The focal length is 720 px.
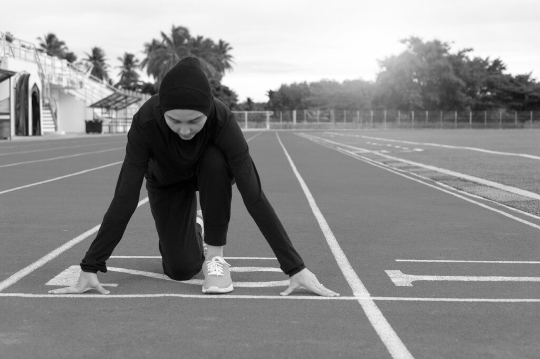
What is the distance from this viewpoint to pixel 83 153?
2398 centimetres

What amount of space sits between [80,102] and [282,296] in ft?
191

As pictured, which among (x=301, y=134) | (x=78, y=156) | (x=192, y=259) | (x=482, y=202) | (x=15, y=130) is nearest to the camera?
(x=192, y=259)

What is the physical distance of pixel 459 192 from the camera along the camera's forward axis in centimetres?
1172

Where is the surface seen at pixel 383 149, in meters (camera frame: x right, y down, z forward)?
(4.49, -1.18, 28.36)

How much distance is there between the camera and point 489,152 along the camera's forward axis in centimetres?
2447

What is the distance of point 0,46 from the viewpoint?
39812 millimetres

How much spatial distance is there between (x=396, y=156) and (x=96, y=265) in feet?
64.9

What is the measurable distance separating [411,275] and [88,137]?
43.4 metres

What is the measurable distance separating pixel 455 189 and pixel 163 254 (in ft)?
27.2

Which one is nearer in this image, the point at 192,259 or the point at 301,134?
the point at 192,259

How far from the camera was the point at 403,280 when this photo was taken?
5.19m

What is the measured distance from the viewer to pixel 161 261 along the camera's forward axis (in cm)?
580

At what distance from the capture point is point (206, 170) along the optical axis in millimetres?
4531

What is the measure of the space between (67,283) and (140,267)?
0.70m

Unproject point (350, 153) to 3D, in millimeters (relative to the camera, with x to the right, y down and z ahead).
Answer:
(2835, -902, 25328)

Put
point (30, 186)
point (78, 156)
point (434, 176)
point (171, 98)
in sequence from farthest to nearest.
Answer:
point (78, 156), point (434, 176), point (30, 186), point (171, 98)

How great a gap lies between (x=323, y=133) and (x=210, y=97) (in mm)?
62904

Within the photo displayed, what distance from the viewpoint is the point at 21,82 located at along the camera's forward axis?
4256 cm

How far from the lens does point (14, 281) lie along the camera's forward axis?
16.4ft

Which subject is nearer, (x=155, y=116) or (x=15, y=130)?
(x=155, y=116)

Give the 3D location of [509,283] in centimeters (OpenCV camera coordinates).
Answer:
(170, 74, 510)
